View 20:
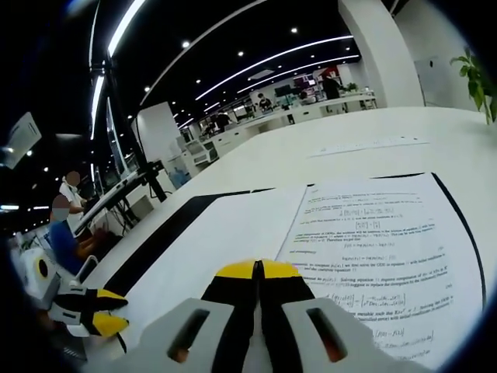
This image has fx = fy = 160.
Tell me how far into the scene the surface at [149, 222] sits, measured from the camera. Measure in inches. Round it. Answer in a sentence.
It's 14 inches away.
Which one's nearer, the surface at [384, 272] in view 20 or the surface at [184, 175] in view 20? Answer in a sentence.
The surface at [384, 272] in view 20 sits closer.
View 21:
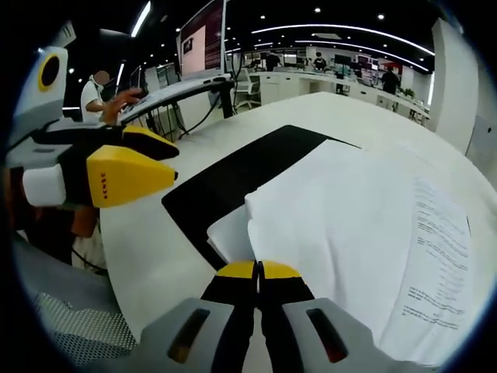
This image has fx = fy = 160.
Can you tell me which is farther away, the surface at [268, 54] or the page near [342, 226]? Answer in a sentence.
The farther one is the surface at [268, 54].
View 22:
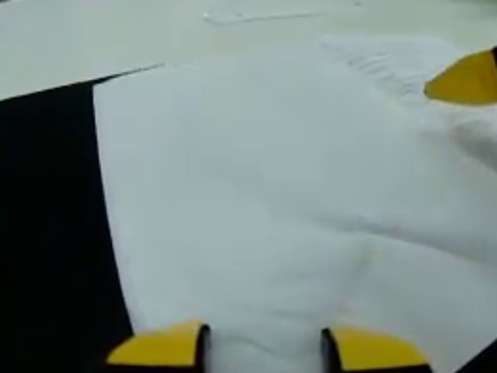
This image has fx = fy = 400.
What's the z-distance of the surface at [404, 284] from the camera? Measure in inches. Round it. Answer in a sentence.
The depth is 5 inches.
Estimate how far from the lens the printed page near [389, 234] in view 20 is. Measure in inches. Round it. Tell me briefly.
Looks like 4 inches.
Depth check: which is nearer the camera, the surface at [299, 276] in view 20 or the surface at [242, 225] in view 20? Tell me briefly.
The surface at [299, 276] in view 20, it seems.
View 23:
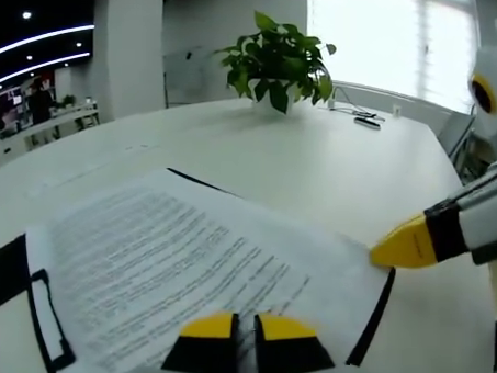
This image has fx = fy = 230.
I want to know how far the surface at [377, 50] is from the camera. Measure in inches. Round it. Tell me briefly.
64 inches from the camera.
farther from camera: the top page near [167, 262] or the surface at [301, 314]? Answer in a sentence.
The top page near [167, 262] sits farther back.
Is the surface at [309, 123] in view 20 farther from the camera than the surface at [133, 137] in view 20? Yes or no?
Yes
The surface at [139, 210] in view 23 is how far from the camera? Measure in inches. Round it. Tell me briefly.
Approximately 8 inches.
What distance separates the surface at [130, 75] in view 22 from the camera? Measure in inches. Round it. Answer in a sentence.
The camera is 12 inches from the surface at [130, 75] in view 22.
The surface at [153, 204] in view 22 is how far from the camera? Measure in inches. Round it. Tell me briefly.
Looks like 7 inches.
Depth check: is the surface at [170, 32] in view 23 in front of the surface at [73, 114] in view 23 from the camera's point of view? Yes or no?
No
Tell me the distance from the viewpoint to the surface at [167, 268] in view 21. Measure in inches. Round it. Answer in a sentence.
The surface at [167, 268] in view 21 sits about 5 inches away.
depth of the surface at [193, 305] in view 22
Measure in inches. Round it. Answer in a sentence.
The surface at [193, 305] in view 22 sits about 5 inches away.
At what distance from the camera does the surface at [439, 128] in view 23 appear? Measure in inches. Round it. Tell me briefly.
About 59 inches.
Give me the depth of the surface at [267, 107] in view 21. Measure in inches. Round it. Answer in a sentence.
The surface at [267, 107] in view 21 sits about 20 inches away.
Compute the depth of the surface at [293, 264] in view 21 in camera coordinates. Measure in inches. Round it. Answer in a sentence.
Its depth is about 5 inches.
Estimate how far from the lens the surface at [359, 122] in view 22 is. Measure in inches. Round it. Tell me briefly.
Approximately 9 inches.
